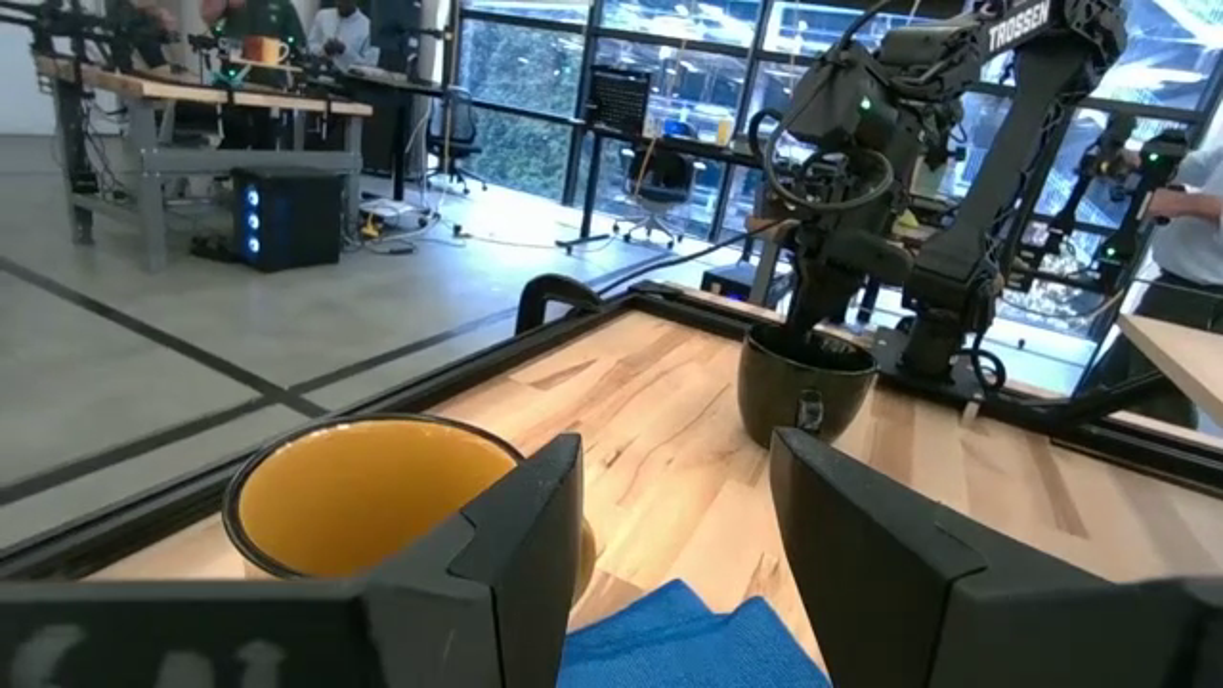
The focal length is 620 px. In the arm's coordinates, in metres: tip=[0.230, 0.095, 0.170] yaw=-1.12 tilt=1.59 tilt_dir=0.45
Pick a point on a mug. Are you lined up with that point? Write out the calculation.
Mug: pixel (354, 486)
Going straight down, the gripper lands: below the picture
Error right in the picture ≈ -0.107 m
Error up in the picture ≈ 0.143 m
Picture right, in the arm's axes = (cos(yaw), sin(yaw)) = (cos(-1.12), sin(-1.12)) = (0.436, -0.900)
Picture up, in the arm's axes = (-sin(yaw), cos(yaw)) = (0.900, 0.436)
Move = error right * picture right + error up * picture up = -0.107 * (0.436, -0.900) + 0.143 * (0.900, 0.436) = (0.082, 0.159) m
Target = tip + move = (0.230, 0.095) + (0.082, 0.159) = (0.312, 0.254) m
Distance to move = sqrt(0.082^2 + 0.159^2) = 0.179 m
Lined up (within 0.02 m)? 0.179 >= 0.02, so no
